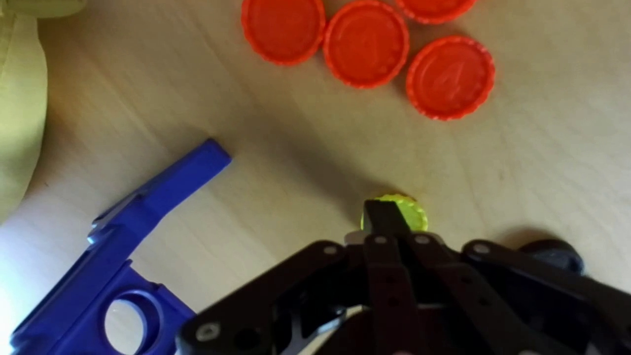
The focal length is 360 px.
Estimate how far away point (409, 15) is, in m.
0.129
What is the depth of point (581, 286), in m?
0.101
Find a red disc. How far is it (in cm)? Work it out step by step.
Location: (283, 23)
Edge pixels: (244, 32), (323, 32)
Span in pixels = 323 - 244 = 79 px
True span: about 3.0 cm
Distance from the camera = focal length * true span / span in pixels = 360 * 3.0 / 79 = 13.7 cm
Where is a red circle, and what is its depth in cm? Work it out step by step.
Location: (367, 35)
Edge pixels: (326, 30), (406, 57)
Span in pixels = sqrt((406 - 326)^2 + (57 - 30)^2) = 84 px
True span: about 3.1 cm
Distance from the camera = focal length * true span / span in pixels = 360 * 3.1 / 84 = 13.3 cm
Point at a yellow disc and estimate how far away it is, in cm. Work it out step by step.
Location: (415, 216)
Edge pixels: (388, 194), (427, 227)
Span in pixels = sqrt((427 - 388)^2 + (227 - 194)^2) = 51 px
True span: about 2.6 cm
Distance from the camera = focal length * true span / span in pixels = 360 * 2.6 / 51 = 18.4 cm
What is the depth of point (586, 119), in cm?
14.2
